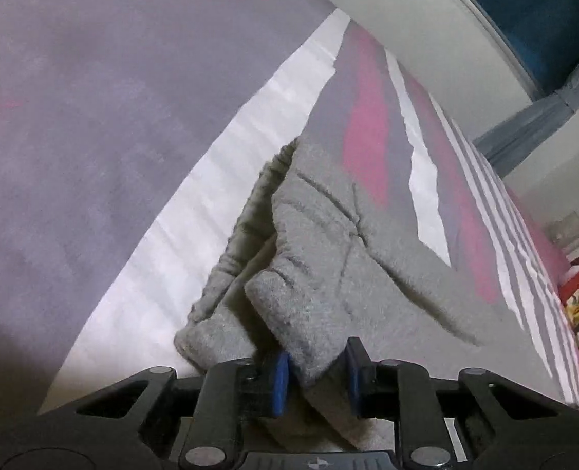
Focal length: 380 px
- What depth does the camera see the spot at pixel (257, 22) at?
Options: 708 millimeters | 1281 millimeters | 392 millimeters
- 392 millimeters
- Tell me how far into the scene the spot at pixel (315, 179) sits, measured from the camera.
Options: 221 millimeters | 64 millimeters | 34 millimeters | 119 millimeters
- 221 millimeters
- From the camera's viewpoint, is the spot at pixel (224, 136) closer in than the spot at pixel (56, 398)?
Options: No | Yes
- No
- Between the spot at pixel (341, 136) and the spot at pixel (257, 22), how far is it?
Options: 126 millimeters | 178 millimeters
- 178 millimeters
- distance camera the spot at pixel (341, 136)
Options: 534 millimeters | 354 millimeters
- 354 millimeters
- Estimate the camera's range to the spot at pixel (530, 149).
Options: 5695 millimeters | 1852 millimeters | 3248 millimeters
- 1852 millimeters
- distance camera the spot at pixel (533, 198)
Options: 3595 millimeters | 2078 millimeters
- 2078 millimeters
